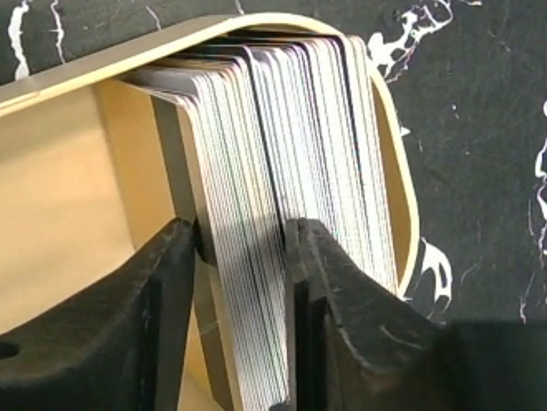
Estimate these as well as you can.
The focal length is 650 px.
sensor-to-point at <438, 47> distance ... 22.4 cm
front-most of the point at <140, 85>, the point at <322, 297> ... the point at <322, 297>
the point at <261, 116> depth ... 14.1 cm
